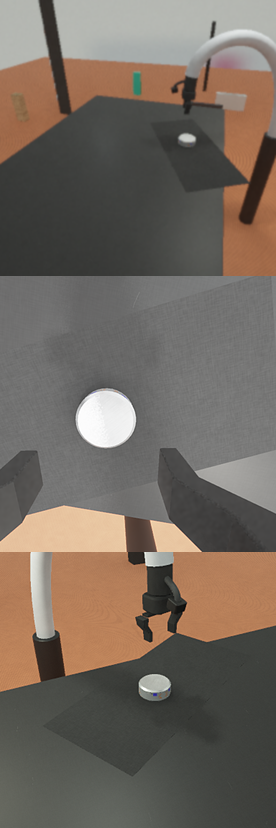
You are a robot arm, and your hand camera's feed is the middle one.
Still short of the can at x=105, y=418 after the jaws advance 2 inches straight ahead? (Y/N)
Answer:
Y
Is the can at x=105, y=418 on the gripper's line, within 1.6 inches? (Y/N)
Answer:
Y
